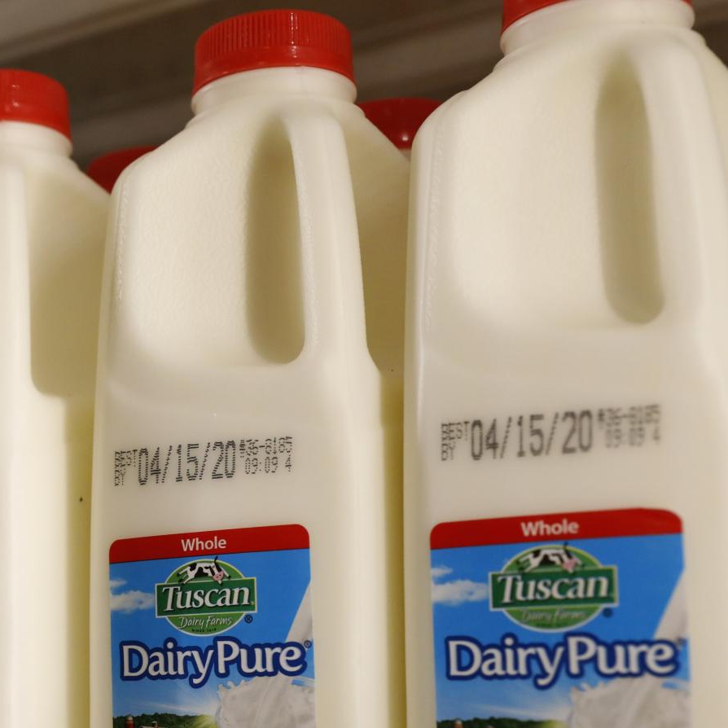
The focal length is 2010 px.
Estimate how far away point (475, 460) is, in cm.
45.3
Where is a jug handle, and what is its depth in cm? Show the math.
Position in the image: (326, 237)
Edge pixels: (314, 106), (337, 358)
Size in pixels = sqrt((337 - 314)^2 + (358 - 106)^2) = 253 px
True size ≈ 6.0 cm
Depth = focal length * true size / size in pixels = 2010 * 6.0 / 253 = 47.7 cm
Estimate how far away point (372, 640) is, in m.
0.467
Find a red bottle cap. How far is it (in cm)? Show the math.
Position in the image: (272, 45)
Edge pixels: (195, 51), (348, 38)
Size in pixels = sqrt((348 - 195)^2 + (51 - 38)^2) = 154 px
True size ≈ 3.9 cm
Depth = focal length * true size / size in pixels = 2010 * 3.9 / 154 = 50.9 cm
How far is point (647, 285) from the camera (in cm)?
45.2
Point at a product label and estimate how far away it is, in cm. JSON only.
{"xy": [564, 709], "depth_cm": 43.9}
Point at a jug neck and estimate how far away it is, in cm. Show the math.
Position in the image: (274, 85)
Edge pixels: (195, 92), (350, 81)
Size in pixels = sqrt((350 - 195)^2 + (92 - 81)^2) = 155 px
True size ≈ 3.9 cm
Depth = focal length * true size / size in pixels = 2010 * 3.9 / 155 = 50.6 cm
